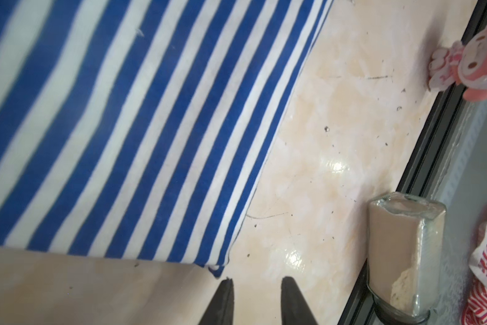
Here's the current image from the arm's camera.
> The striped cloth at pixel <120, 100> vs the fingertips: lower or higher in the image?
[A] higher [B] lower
[A] higher
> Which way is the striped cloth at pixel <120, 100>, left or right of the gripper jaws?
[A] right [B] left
[B] left
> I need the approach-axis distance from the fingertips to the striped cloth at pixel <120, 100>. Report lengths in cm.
1.3 centimeters
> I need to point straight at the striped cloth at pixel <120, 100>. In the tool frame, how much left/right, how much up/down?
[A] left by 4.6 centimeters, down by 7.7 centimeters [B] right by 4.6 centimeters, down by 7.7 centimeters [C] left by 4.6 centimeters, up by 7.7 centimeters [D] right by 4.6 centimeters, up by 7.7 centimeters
[C] left by 4.6 centimeters, up by 7.7 centimeters
